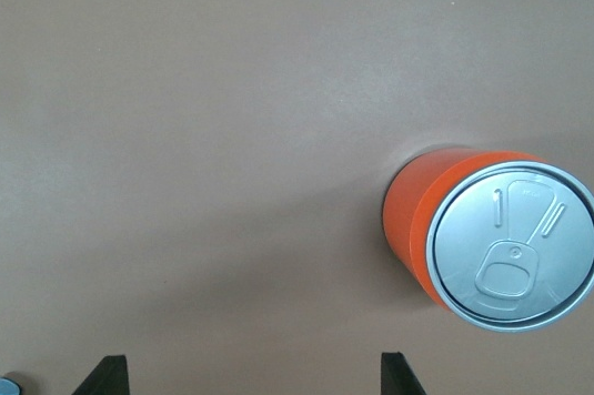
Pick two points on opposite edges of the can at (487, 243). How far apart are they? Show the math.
Physical span: about 16.5 cm
Edge pixels: (454, 311), (532, 156)
Span in the image = sqrt((532 - 454)^2 + (311 - 156)^2) = 174 px
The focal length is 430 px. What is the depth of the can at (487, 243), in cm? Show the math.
Depth = focal length * physical span / span in the image = 430 * 16.5 / 174 = 40.8 cm
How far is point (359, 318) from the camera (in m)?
0.638
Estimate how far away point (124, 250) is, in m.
0.644
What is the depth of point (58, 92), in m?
0.612
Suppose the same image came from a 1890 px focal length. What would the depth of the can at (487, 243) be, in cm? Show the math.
Depth = focal length * physical span / span in the image = 1890 * 16.5 / 174 = 179.2 cm
